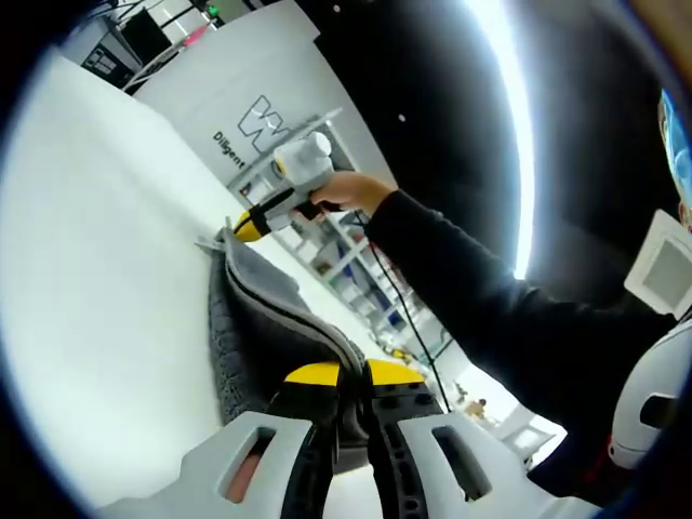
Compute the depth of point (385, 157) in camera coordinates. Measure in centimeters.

around 317 centimeters

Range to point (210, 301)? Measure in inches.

around 6 inches

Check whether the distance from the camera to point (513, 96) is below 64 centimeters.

no

